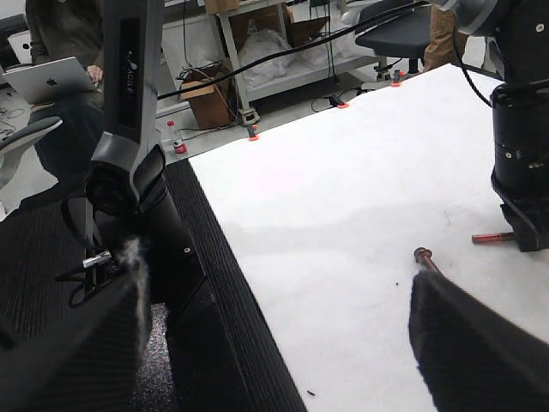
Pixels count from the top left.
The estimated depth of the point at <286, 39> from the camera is 131.5 inches.
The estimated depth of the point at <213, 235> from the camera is 23.8 inches.
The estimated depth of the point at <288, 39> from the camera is 131.5 inches.
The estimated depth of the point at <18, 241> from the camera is 26.2 inches.
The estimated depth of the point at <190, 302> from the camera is 19.5 inches.
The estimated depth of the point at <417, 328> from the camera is 4.1 inches.
